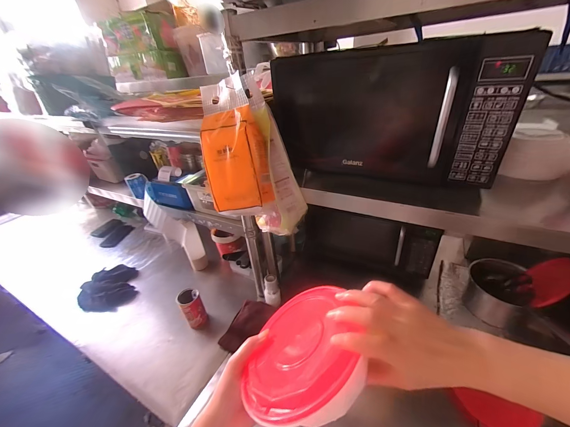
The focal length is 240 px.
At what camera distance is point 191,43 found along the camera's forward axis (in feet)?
3.355

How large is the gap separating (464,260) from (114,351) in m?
1.201

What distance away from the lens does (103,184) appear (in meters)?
1.100

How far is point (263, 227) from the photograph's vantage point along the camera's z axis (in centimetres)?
63.9

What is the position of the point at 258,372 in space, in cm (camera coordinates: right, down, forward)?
(-3.1, 18.8, 28.9)

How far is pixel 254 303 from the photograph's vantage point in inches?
32.05

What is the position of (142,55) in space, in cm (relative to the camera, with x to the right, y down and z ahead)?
(-61.8, -68.7, 106.3)

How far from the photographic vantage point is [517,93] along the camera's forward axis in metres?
0.372

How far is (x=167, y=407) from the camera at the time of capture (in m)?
0.614

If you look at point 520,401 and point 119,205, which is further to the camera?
point 119,205

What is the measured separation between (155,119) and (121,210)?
970 millimetres

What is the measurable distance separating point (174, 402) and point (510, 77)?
95.5cm

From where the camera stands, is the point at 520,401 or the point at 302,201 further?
the point at 302,201

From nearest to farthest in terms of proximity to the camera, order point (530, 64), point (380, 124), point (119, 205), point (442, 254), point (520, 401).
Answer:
point (520, 401)
point (530, 64)
point (380, 124)
point (442, 254)
point (119, 205)

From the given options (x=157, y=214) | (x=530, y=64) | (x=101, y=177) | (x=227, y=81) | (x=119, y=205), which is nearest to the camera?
(x=530, y=64)

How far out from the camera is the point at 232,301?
2.770 ft

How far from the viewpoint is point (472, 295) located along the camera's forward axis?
72.7cm

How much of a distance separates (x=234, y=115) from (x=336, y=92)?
0.837 ft

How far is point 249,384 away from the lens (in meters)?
0.281

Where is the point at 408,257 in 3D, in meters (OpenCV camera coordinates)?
(0.410, 0.146, 0.810)

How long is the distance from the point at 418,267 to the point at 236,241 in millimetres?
668

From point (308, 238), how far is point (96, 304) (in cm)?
79.3

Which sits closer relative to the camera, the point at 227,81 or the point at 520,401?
the point at 520,401
